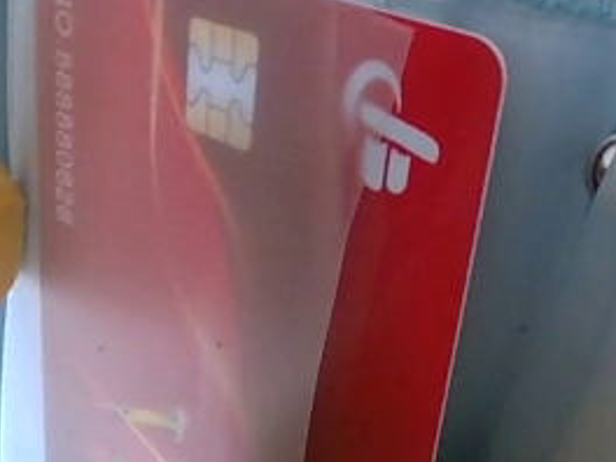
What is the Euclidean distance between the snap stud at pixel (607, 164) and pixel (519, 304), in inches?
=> approx. 0.6 inches
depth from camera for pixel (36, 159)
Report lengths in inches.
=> approx. 4.2 inches
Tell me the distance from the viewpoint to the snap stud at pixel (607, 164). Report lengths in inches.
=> approx. 2.9 inches
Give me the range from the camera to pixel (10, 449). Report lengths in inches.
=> approx. 5.1 inches
